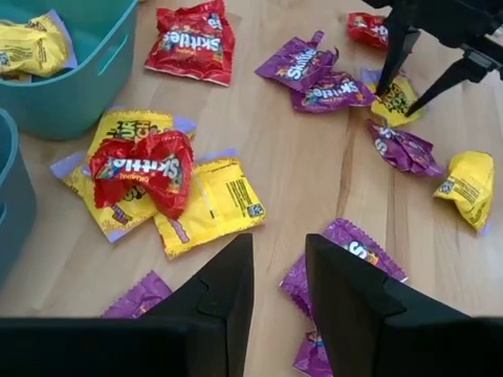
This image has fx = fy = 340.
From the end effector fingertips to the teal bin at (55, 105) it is 7.7 inches.
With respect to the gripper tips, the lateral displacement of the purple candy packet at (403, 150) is 5.3 inches right.
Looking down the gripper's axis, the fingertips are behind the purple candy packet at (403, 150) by 8.8 inches.
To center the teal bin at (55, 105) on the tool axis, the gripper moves 5.6 inches left and 1.3 inches up.
